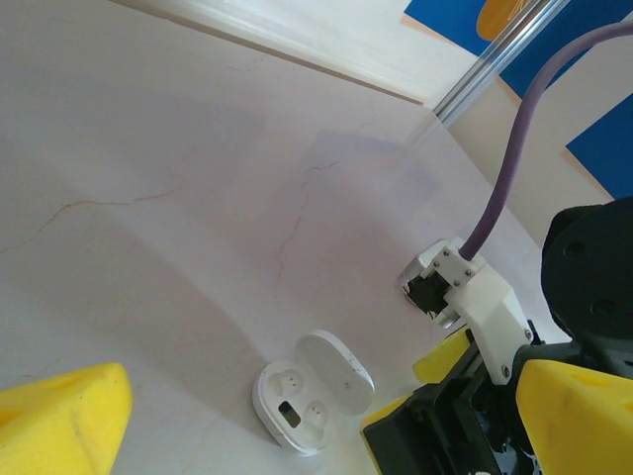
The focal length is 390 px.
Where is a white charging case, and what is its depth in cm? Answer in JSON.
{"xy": [300, 395], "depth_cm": 24.0}
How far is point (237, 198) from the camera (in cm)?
34.3
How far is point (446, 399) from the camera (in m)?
0.195
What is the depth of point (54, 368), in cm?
19.5
